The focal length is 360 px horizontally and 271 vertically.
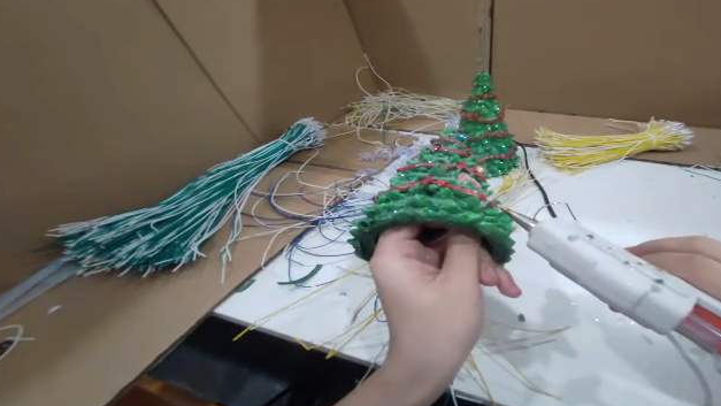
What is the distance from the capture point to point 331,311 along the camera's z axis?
0.331 m

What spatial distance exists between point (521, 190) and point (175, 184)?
411 millimetres

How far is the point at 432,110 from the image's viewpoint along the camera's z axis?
0.640 metres

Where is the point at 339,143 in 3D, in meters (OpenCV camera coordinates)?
(-0.029, -0.123, 0.585)

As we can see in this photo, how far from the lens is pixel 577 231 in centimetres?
15.6

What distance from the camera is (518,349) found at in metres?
0.263

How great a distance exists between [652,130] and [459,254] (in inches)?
18.11

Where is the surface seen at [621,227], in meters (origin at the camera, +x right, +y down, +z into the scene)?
(0.278, 0.038, 0.342)

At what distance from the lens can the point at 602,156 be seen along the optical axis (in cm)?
43.2

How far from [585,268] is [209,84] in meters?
0.501

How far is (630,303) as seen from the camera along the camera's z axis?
0.426 ft

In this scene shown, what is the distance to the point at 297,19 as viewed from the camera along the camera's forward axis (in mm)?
549

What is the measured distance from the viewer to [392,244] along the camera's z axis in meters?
0.206

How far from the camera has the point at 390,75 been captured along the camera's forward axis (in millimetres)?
727

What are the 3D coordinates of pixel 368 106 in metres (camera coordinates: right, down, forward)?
(0.016, -0.238, 0.680)
